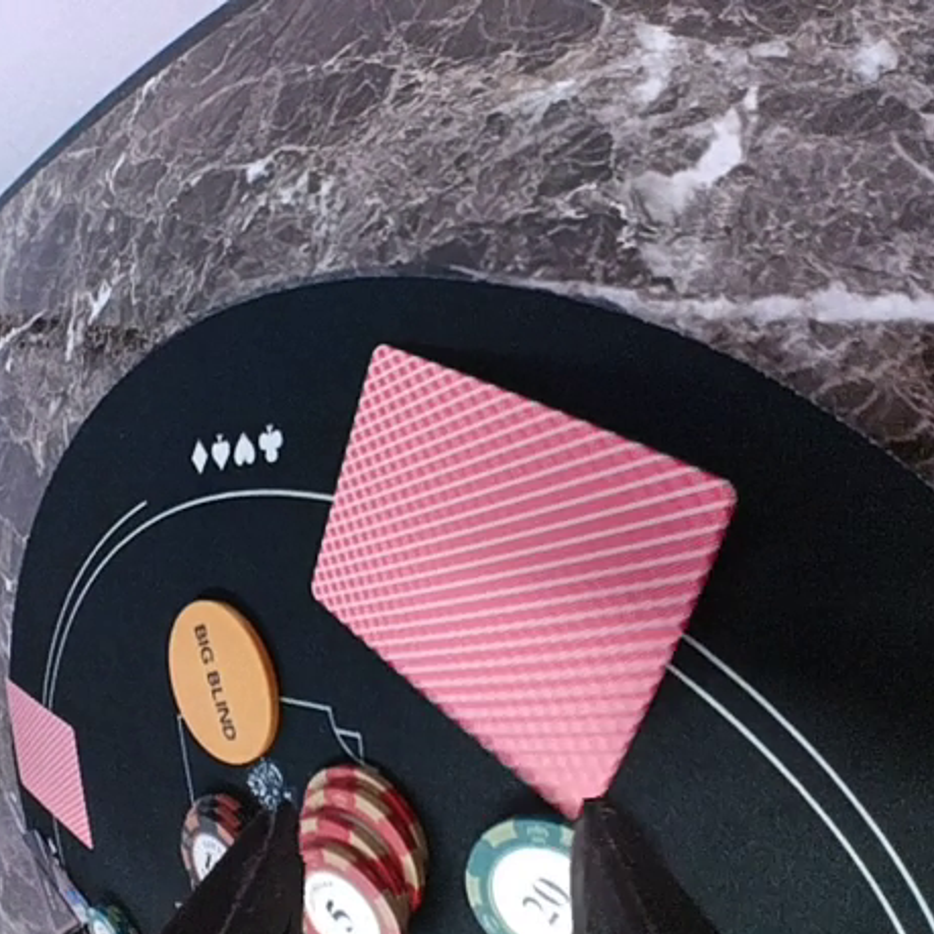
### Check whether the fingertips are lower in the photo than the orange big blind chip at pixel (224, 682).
Yes.

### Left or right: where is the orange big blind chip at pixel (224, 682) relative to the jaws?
Left.

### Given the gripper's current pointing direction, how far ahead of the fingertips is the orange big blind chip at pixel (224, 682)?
3 in.

